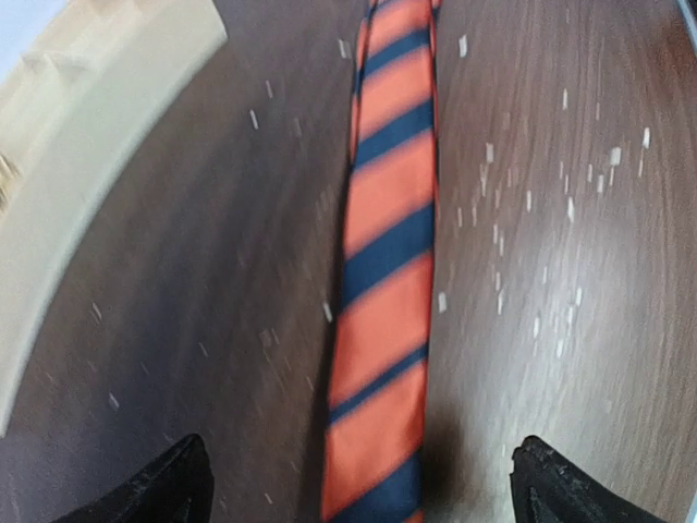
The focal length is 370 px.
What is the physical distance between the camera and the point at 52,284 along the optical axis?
16.4 cm

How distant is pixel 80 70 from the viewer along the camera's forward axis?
6.05 inches

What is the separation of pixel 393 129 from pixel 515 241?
0.245 feet

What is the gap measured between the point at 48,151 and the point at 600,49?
0.330 metres

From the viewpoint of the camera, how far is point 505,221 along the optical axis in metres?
0.150

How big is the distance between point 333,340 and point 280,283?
3.3 centimetres

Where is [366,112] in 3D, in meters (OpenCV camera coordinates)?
(0.004, -0.077, 0.165)

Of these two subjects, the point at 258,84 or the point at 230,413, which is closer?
the point at 230,413

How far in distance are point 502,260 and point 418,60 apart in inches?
4.49

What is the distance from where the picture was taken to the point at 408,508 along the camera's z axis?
4.45 inches

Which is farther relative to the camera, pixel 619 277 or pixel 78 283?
pixel 78 283

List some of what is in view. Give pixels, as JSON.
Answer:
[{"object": "tie", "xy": [383, 294]}]

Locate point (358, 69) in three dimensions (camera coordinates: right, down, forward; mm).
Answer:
(0, -112, 181)

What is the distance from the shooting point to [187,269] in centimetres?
15.9

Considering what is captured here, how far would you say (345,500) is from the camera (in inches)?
4.53

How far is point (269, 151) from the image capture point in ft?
0.562

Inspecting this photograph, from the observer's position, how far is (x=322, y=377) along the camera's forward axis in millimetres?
140

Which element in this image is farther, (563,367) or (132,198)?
(132,198)
